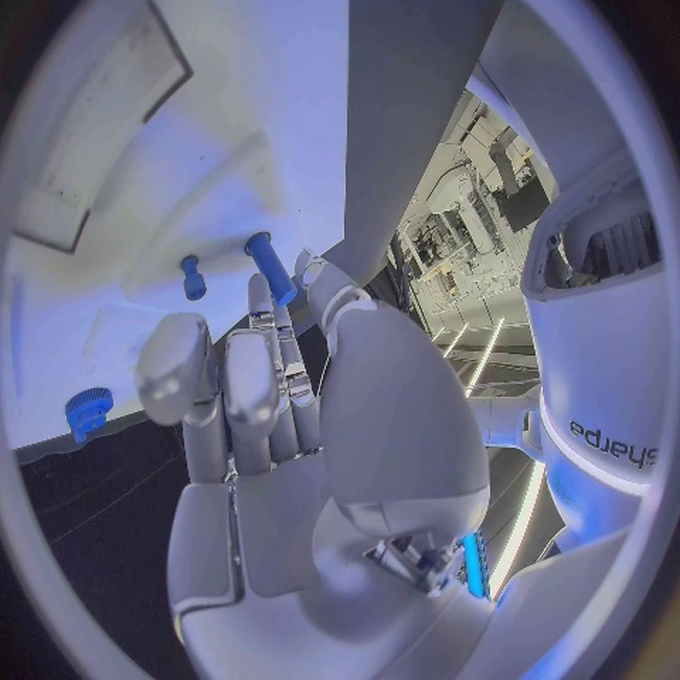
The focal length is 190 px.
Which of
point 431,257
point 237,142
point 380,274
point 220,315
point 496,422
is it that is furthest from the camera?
point 431,257

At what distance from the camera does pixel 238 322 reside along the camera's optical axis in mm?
233

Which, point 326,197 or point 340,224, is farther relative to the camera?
point 340,224

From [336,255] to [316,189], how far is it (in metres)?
0.143

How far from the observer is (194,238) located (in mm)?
88

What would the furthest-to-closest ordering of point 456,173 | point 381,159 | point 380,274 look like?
point 456,173 → point 380,274 → point 381,159

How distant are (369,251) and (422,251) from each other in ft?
10.763

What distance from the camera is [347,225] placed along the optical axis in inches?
8.39

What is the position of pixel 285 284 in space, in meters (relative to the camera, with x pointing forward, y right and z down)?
(0.125, -0.033, -0.030)

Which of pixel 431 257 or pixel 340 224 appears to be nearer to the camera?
pixel 340 224

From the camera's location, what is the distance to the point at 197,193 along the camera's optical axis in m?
0.069

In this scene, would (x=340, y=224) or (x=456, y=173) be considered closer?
(x=340, y=224)

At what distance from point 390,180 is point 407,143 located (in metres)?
0.044

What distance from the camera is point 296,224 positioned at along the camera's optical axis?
0.150m

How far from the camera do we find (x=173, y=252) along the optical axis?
8.3cm

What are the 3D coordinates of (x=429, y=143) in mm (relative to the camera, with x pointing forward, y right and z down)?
(149, 105, -170)

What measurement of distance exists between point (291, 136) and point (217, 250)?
0.074 metres

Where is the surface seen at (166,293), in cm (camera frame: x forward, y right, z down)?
(10.2, -11.7, -2.6)

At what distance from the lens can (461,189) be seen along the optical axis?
1907 mm

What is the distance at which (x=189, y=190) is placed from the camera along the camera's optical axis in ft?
0.211

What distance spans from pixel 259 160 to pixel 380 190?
150 mm

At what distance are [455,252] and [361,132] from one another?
3.390 m

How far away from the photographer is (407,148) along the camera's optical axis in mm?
141
